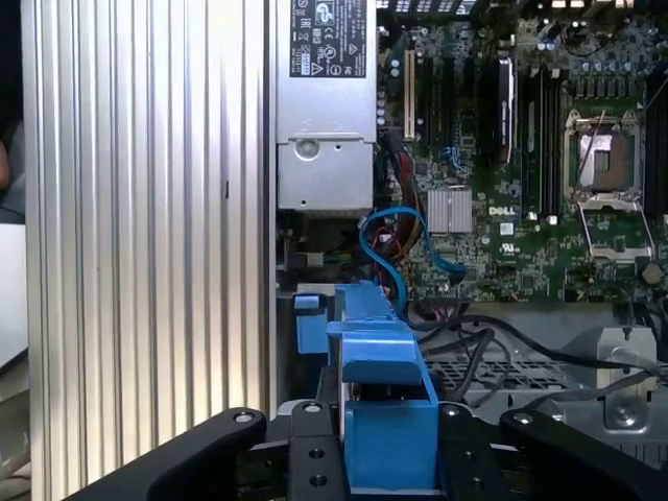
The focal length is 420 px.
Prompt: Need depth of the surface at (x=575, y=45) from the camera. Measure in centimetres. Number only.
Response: 40.4

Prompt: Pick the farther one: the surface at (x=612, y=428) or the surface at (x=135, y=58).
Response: surface at (x=135, y=58)

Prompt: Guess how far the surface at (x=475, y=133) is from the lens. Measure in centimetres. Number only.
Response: 41.1

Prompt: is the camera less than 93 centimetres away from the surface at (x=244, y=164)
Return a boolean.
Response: true

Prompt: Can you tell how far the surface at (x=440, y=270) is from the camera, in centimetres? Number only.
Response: 41.6

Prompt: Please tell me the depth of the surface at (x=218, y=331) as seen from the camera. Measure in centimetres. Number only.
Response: 42.7

